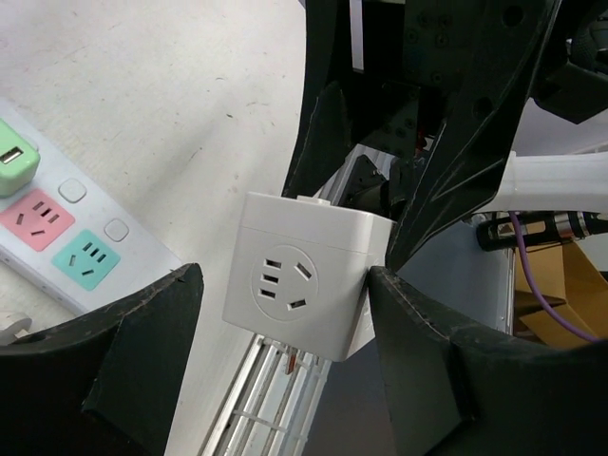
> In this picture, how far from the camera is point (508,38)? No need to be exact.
14 cm
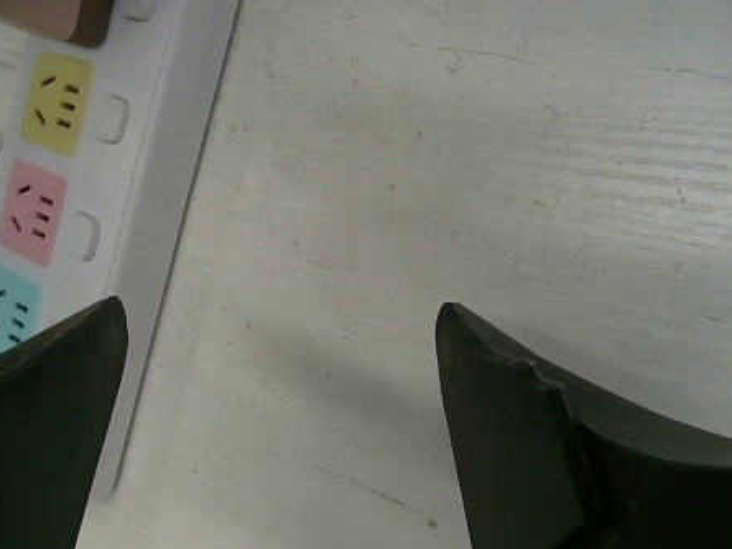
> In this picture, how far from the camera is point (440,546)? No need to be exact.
19 cm
